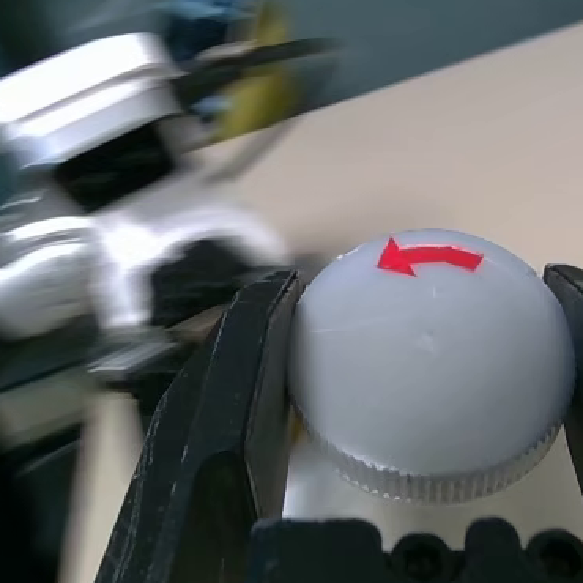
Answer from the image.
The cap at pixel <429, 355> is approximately 5cm in width.
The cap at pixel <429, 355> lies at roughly 10cm from the camera.
